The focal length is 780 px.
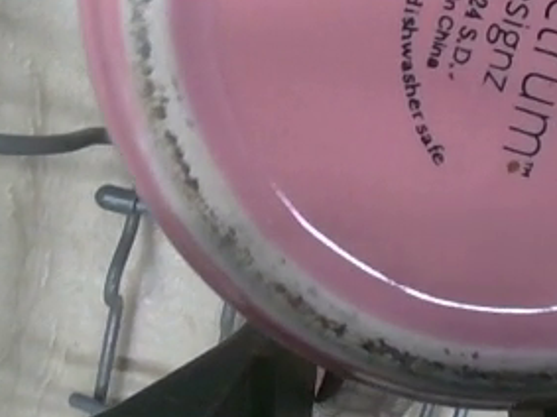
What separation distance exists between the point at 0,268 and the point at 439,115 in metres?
0.168

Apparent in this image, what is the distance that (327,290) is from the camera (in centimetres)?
8.0

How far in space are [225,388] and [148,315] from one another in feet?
0.409

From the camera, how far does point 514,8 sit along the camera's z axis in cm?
7.3

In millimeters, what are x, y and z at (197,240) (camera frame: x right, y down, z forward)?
(-8, 3, 81)

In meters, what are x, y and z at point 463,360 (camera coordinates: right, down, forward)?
(0.020, 0.016, 0.081)

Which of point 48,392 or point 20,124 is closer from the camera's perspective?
point 20,124

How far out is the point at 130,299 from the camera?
0.706 ft

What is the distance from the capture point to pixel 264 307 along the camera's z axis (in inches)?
3.24

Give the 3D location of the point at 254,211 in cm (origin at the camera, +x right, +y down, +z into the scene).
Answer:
(-0.2, 0.0, 7.9)

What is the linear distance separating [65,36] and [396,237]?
14.1cm

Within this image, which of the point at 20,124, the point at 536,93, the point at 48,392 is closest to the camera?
the point at 536,93

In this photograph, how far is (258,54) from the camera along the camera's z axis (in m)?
0.076

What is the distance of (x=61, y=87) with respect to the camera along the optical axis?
0.660 ft

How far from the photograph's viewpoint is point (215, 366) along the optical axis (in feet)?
0.337

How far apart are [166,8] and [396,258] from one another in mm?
33

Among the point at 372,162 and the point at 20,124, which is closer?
the point at 372,162

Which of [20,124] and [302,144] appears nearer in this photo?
[302,144]

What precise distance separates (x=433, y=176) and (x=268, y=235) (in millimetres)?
18

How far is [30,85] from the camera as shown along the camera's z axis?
0.202 metres

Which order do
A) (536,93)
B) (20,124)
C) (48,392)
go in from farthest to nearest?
1. (48,392)
2. (20,124)
3. (536,93)

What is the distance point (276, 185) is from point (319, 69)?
0.012 m

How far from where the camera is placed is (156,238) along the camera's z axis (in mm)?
209
